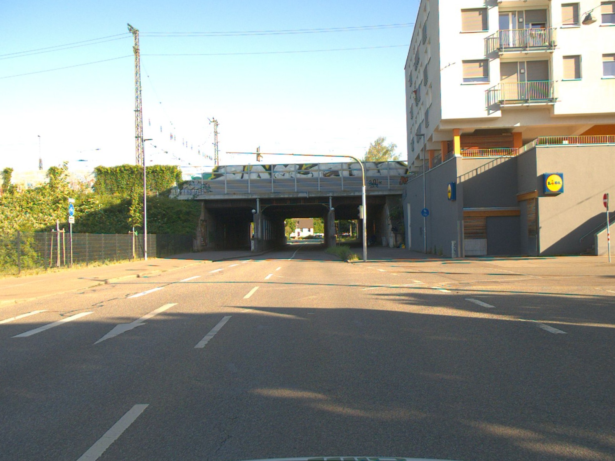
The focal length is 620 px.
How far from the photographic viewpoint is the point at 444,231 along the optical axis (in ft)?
129

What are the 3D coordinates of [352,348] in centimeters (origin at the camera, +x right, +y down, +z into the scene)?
(60, 150, 826)

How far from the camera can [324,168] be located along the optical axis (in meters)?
66.9

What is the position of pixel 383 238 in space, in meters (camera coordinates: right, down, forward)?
(8.47, 0.87, 69.41)

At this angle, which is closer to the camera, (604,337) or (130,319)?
(604,337)

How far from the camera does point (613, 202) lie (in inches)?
1261

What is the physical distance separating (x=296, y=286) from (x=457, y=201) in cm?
1981

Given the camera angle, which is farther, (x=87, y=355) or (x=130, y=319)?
(x=130, y=319)

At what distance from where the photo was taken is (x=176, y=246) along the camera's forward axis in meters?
53.9

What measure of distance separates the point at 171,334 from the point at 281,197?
56980 millimetres

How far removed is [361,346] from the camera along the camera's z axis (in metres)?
8.40

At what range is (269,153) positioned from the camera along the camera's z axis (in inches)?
1432

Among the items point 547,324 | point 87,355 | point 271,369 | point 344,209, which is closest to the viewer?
point 271,369

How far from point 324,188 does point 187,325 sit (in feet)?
186

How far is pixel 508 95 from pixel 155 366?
3226cm

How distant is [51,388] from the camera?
6.60 metres

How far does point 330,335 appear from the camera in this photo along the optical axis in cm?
943

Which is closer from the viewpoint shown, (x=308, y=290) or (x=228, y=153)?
(x=308, y=290)

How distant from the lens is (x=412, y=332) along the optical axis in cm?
955

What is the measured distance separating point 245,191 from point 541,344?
59.6m

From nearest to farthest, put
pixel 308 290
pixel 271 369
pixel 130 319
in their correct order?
pixel 271 369 → pixel 130 319 → pixel 308 290

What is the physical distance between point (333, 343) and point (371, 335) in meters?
0.77

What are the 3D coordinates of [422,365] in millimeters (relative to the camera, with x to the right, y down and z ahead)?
(1337, 1501, 7185)
